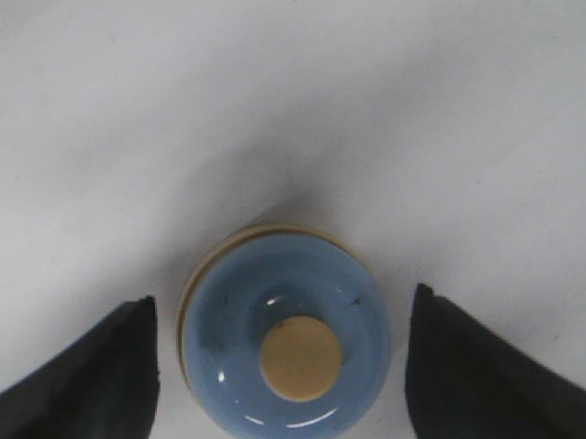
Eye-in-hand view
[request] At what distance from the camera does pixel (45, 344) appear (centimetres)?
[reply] Approx. 16.4 cm
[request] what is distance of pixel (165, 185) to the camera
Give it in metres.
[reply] Approx. 0.168 m
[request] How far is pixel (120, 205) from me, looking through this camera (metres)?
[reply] Approx. 0.166 m
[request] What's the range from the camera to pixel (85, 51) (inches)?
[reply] Approx. 6.4 in
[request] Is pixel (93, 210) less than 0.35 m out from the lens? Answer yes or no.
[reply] Yes
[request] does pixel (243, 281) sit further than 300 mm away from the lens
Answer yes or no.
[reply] No
